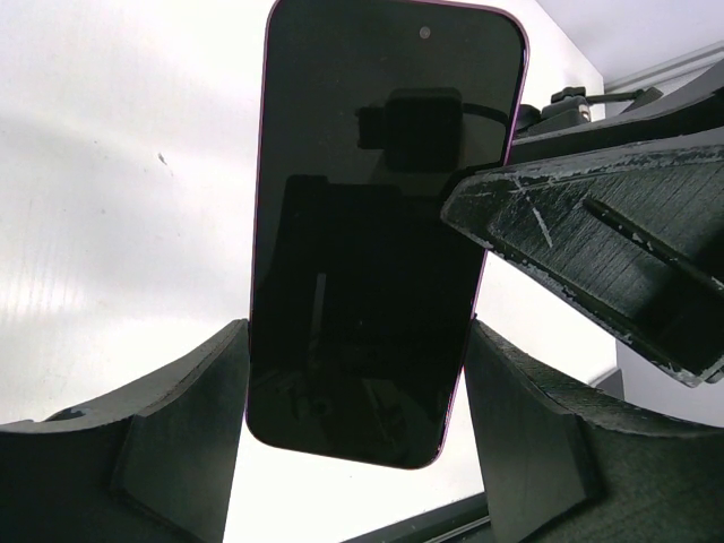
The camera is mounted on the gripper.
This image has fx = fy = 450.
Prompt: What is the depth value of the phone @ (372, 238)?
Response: Around 12.8 cm.

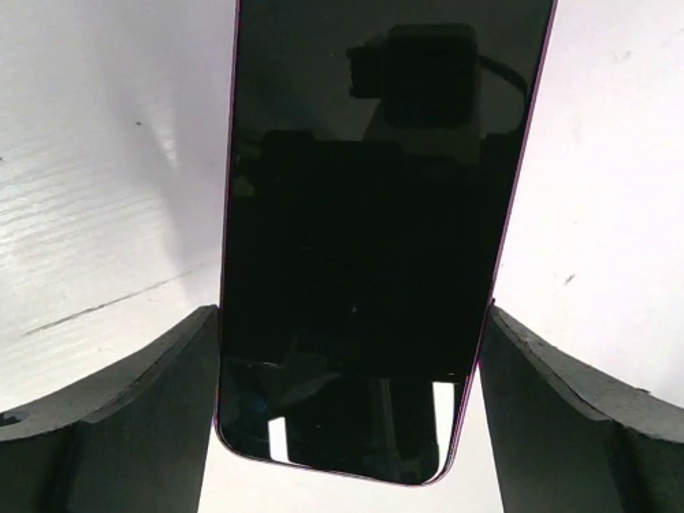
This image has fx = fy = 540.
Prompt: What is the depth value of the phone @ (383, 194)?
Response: Around 12.8 cm.

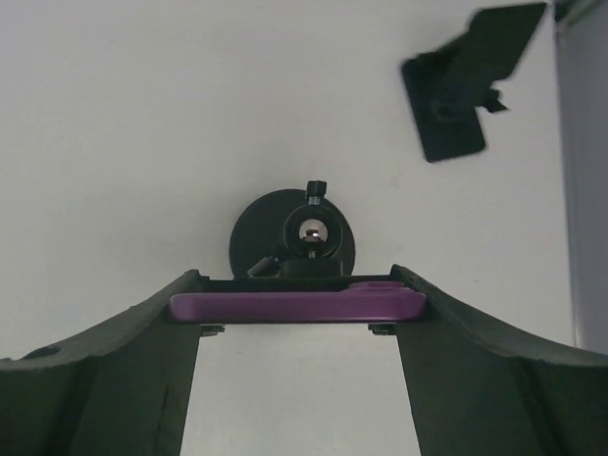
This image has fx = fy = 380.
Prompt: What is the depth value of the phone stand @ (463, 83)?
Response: Around 34.5 cm.

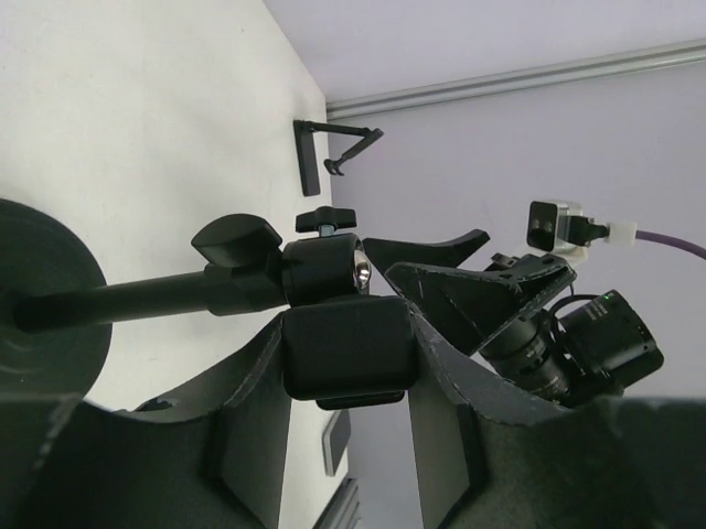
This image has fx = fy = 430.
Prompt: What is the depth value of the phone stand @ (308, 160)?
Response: Around 66.1 cm.

